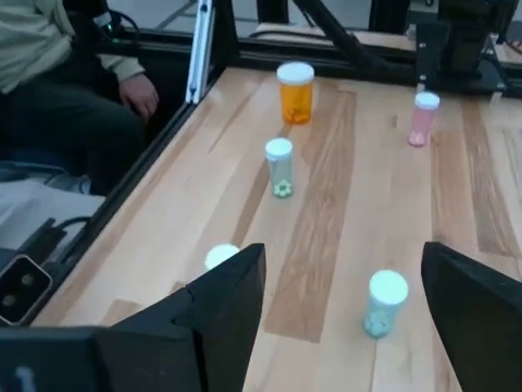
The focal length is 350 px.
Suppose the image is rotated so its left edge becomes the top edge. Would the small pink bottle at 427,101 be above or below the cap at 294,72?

Below.

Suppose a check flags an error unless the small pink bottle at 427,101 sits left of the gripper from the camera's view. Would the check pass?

No.

